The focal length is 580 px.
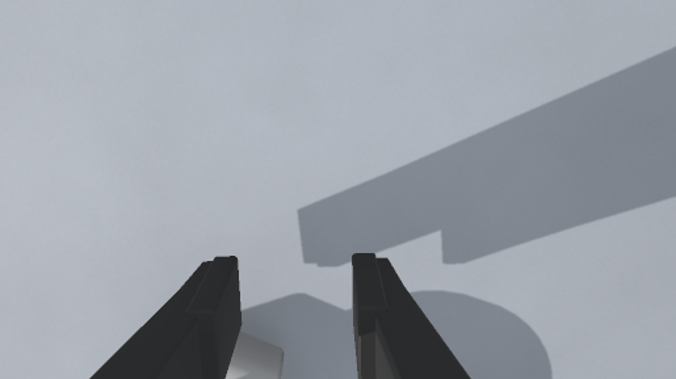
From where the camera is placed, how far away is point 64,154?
16.0 centimetres

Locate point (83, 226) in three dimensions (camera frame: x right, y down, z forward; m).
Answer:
(-0.074, 0.011, 0.166)

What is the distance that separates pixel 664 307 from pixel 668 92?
6.5 centimetres

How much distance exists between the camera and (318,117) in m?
0.158

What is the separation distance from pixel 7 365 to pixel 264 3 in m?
0.136

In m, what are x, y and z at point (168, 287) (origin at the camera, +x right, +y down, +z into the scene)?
(-0.051, 0.029, 0.172)

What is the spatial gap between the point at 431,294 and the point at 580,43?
3.21 inches

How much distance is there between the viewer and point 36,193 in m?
0.163

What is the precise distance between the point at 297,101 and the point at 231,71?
0.76 inches

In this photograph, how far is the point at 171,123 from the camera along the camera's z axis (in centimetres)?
15.8

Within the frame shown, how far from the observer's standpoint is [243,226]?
167 millimetres

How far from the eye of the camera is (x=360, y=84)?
0.511 ft

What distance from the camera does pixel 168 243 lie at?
16.8 centimetres

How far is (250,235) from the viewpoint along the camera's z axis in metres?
0.168

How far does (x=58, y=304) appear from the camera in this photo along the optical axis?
6.82 inches

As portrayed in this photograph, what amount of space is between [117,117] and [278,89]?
4.5 centimetres

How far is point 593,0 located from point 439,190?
0.064 metres

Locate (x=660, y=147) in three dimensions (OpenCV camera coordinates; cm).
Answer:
(9.0, -1.2, 16.3)
